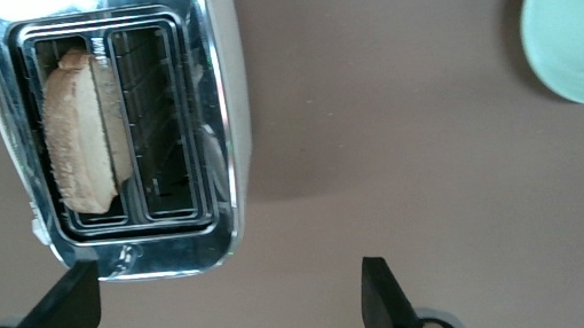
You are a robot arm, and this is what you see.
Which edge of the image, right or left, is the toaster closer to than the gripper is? Left.
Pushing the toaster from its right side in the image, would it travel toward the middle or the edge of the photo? The edge.
